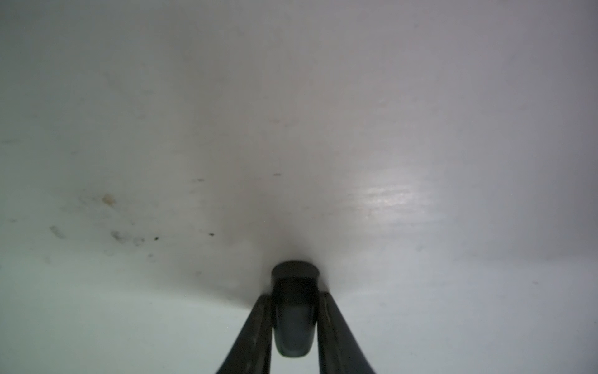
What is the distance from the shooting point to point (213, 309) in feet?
0.315

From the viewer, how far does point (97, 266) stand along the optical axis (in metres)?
0.084

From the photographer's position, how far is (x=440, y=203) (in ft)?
0.226

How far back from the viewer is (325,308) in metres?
0.082

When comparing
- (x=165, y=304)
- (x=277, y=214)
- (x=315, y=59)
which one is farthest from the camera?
(x=165, y=304)

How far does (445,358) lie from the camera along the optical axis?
114 millimetres

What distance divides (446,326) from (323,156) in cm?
10.4

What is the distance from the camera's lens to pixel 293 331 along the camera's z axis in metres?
0.085

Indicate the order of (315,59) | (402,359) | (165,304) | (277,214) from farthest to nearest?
(402,359) > (165,304) > (277,214) > (315,59)

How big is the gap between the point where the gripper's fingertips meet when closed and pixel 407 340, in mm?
62

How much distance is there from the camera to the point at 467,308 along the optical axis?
0.094 m

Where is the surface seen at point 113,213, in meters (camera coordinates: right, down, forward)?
(-0.063, 0.009, 0.072)

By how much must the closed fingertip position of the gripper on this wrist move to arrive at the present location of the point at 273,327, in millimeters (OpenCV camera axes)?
(-10, 6, -6)

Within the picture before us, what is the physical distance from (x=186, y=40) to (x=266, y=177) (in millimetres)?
38

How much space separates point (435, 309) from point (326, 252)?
6.0 centimetres

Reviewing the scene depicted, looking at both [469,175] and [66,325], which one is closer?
[469,175]

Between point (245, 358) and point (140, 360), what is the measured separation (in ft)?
0.329

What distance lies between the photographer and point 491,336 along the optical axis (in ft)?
0.340

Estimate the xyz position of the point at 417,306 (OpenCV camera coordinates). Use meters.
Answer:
(0.054, 0.051, 0.094)

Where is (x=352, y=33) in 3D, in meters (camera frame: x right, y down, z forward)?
(0.013, -0.032, 0.048)

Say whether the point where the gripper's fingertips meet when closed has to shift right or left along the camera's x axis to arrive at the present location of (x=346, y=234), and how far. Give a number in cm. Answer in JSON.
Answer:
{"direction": "right", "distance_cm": 1.8}

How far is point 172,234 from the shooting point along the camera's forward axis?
7.6cm

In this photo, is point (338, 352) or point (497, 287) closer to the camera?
point (338, 352)

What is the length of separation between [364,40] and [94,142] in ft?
0.254

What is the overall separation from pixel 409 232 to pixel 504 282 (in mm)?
51

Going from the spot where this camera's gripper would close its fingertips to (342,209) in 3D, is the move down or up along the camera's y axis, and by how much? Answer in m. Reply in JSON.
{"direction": "up", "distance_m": 0.043}

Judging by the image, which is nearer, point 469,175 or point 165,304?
point 469,175
